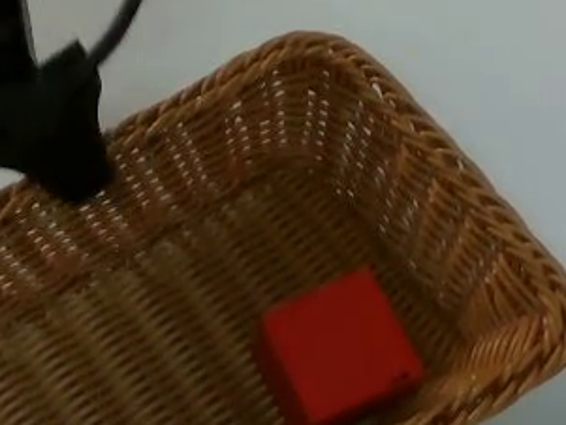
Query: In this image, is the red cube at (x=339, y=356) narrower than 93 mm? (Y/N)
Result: Y
